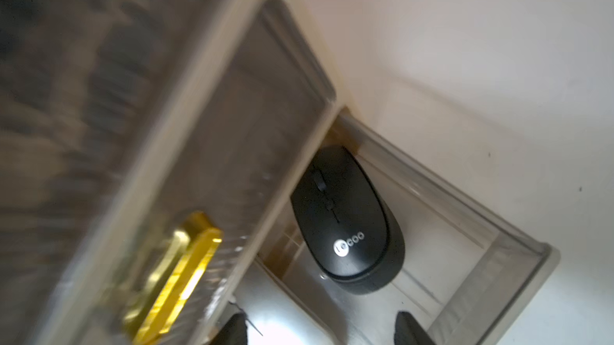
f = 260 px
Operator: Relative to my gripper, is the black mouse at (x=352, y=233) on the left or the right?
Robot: right
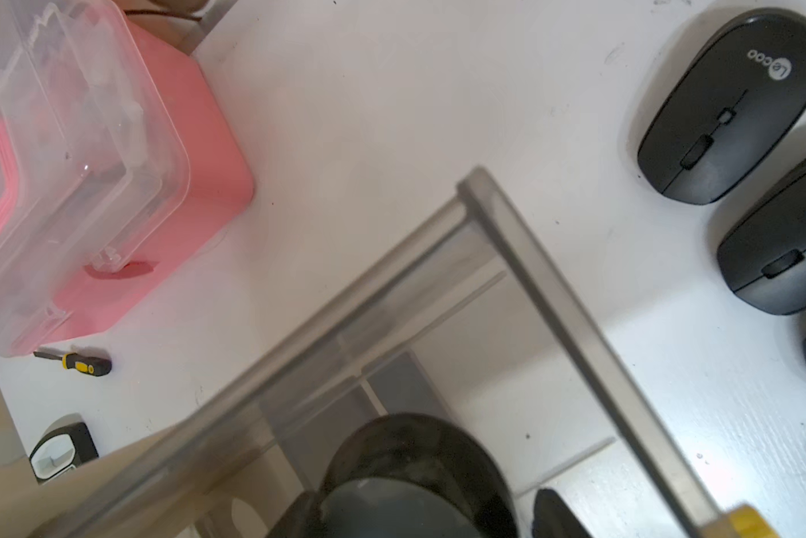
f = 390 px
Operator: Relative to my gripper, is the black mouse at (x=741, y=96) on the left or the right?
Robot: right
